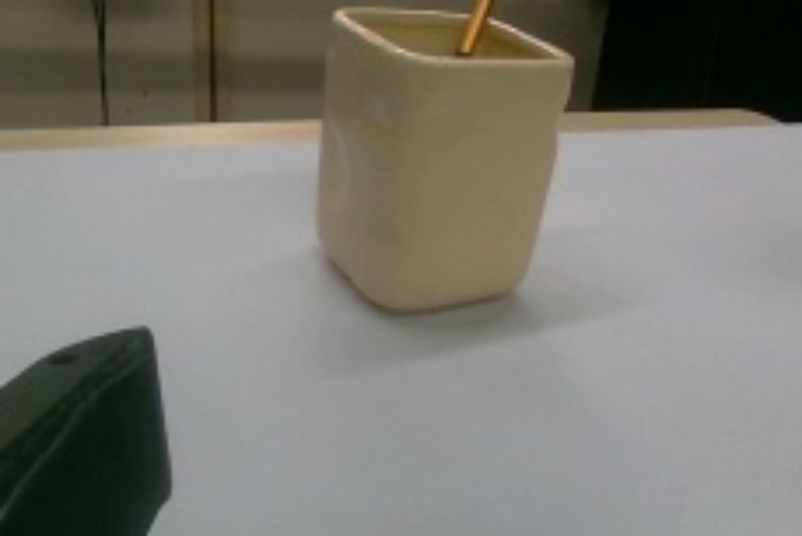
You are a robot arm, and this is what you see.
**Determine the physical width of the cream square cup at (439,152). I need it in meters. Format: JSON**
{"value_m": 0.096}

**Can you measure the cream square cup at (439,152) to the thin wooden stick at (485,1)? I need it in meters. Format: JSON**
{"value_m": 0.098}

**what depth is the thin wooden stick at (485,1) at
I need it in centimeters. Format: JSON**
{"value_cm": 33.8}

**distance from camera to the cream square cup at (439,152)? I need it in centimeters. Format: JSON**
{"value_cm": 28.2}

